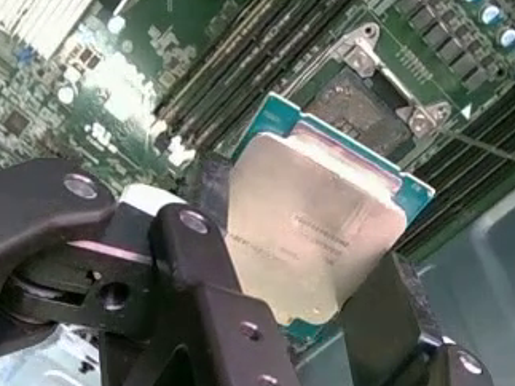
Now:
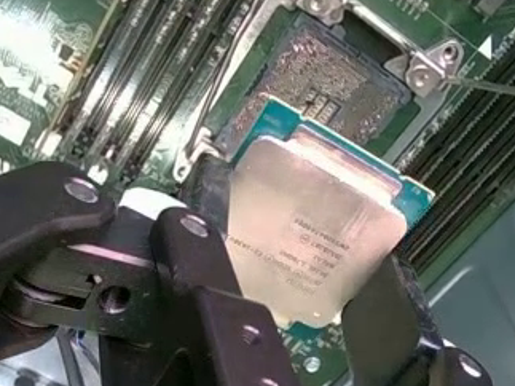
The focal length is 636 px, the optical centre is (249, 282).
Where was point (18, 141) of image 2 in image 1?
[122, 118]
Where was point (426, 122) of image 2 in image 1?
[417, 155]
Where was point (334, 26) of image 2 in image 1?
[366, 78]
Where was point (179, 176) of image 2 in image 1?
hidden
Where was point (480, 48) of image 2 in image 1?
[462, 111]
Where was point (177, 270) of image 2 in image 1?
on the gripper
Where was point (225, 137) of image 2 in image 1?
hidden
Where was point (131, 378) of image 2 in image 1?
on the gripper
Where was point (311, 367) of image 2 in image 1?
hidden
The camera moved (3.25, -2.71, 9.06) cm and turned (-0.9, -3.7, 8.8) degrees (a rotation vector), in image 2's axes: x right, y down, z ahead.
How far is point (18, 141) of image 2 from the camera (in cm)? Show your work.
Match in image 1: (122, 118)
Lens distortion: small
Without the rotation = (122, 118) rotated by (0.9, 3.7, -8.8) degrees = (140, 127)
Parallax in x = 140 - 18 = 122 px
Pixels from centre = 140 - 249 = -109 px
Depth = (focal length * move right - pixels from centre * move ahead) / parallax = (636 * 3.25 - (-109) * 9.06) / 122 = (2067 - (-987.54)) / 122 = 3054.54 / 122 = 25.0 cm
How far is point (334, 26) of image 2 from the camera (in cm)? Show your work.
Match in image 1: (366, 78)
Lens distortion: small
Without the rotation = (366, 78) rotated by (0.9, 3.7, -8.8) degrees = (375, 45)
Parallax in x = 375 - 334 = 41 px
Pixels from centre = 375 - 249 = 126 px
Depth = (focal length * move right - pixels from centre * move ahead) / parallax = (636 * 3.25 - 126 * 9.06) / 41 = (2067 - 1141.56) / 41 = 925.44 / 41 = 22.6 cm
